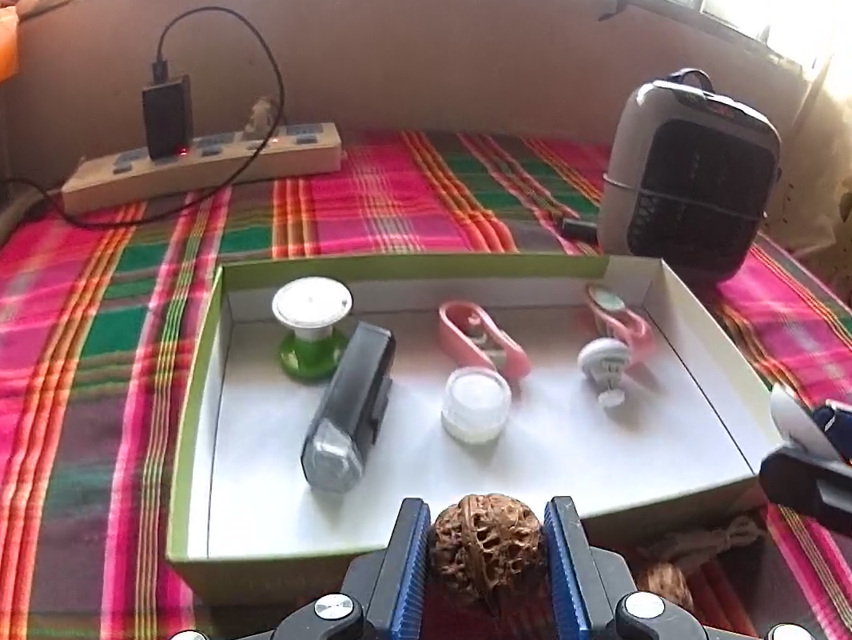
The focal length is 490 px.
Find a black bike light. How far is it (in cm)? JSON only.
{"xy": [352, 418], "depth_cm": 16.3}
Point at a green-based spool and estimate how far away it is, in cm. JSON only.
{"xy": [313, 329], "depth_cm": 18.7}
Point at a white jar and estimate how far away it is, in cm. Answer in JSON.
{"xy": [476, 406], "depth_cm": 19.0}
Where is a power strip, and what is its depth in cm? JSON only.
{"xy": [207, 166], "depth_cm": 32.0}
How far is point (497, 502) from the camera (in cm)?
11.3
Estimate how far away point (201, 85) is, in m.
0.360
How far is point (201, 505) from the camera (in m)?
0.146
